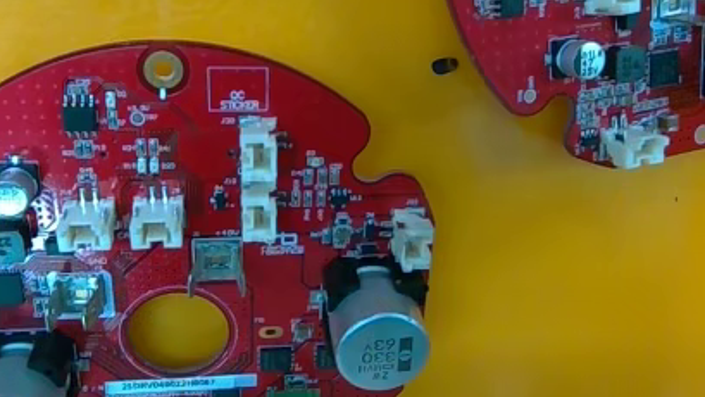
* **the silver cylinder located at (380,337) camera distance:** 11 centimetres
